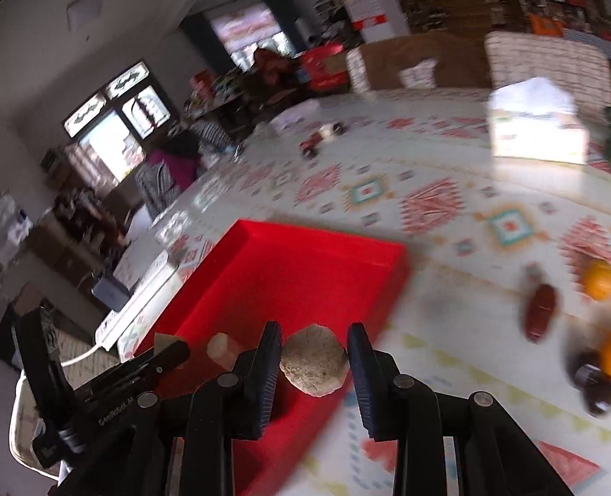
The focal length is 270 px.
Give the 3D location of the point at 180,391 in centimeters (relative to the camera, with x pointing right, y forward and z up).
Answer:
(-13.6, 23.8, -15.3)

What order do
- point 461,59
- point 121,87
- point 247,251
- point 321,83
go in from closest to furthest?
point 247,251, point 461,59, point 321,83, point 121,87

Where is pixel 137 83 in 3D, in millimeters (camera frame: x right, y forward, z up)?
(-3090, 3565, 3056)

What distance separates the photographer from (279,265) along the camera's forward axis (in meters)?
0.308

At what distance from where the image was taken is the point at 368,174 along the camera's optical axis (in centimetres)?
36.3

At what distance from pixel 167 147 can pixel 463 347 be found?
121.0 centimetres

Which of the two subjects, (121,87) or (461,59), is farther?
(121,87)

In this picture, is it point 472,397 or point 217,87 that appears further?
point 217,87

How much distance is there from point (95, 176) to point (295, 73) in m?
3.641

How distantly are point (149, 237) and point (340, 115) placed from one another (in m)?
0.573

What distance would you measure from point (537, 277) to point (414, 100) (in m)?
0.497

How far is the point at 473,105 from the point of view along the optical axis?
1.295 feet

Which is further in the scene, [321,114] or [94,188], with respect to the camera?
[94,188]

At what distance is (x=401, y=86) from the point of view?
0.742 metres

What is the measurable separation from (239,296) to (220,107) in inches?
164.22

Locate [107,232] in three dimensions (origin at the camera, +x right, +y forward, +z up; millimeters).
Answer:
(-2651, 2907, 242)

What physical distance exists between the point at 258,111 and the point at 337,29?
4.990ft

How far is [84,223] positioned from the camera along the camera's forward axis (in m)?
2.467

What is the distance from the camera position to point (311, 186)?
407 millimetres

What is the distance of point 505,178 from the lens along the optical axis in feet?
0.804

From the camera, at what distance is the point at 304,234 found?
0.936 ft

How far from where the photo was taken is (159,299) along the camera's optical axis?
390mm

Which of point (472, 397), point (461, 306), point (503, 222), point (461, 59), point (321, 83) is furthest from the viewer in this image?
point (321, 83)
